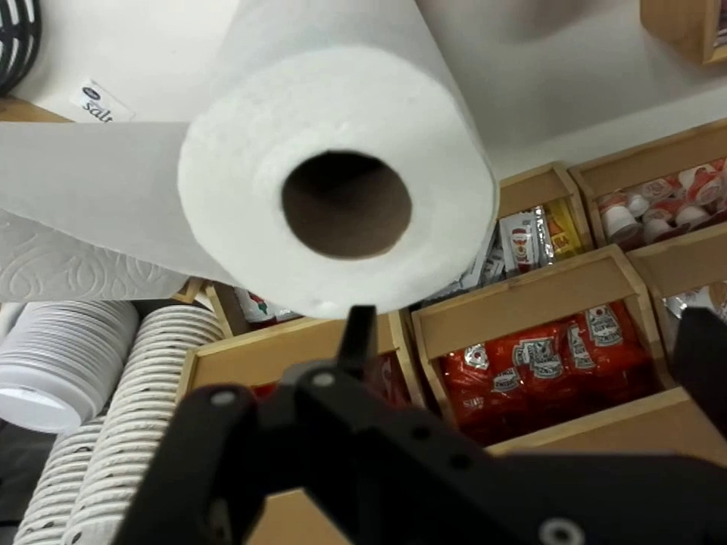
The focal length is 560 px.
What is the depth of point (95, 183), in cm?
21.9
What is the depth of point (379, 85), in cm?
16.0
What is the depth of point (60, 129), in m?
0.227
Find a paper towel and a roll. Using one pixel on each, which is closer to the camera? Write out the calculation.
Paper towel: at (3, 258), depth ≈ 32.5 cm
Roll: at (336, 184), depth ≈ 22.1 cm
Compare the depths: 22.1 < 32.5
Closer to the camera: roll
